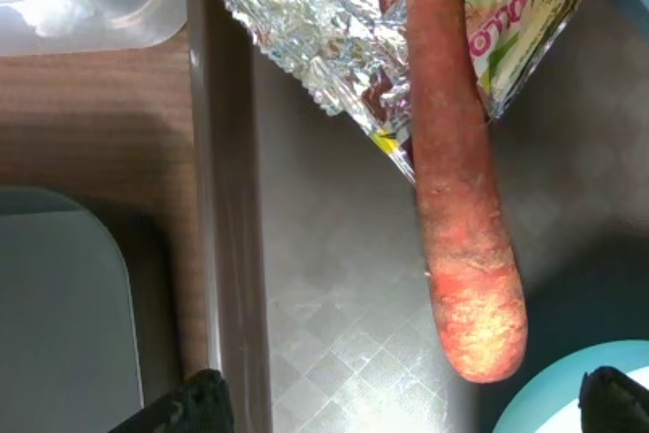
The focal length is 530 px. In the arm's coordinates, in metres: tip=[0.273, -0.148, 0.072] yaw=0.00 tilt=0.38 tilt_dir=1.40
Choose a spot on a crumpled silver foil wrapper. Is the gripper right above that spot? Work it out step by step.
Crumpled silver foil wrapper: pixel (318, 16)
Spot straight below the gripper: (384, 292)
Offset right in the picture ≈ -0.020 m
Offset up in the picture ≈ 0.086 m
Picture right, in the arm's axes = (cos(yaw), sin(yaw)) = (cos(0.00), sin(0.00)) = (1.000, 0.000)
Picture up, in the arm's axes = (-sin(yaw), cos(yaw)) = (0.000, 1.000)
Move = offset right × picture right + offset up × picture up = -0.020 × (1.000, 0.000) + 0.086 × (0.000, 1.000) = (-0.020, 0.086) m
Goal = tip + move = (0.273, -0.148) + (-0.020, 0.086) = (0.253, -0.062) m
Length of the move = √((-0.020)² + 0.086²) = 0.088 m
Lined up (within 0.02 m)? 0.088 ≥ 0.02, so no
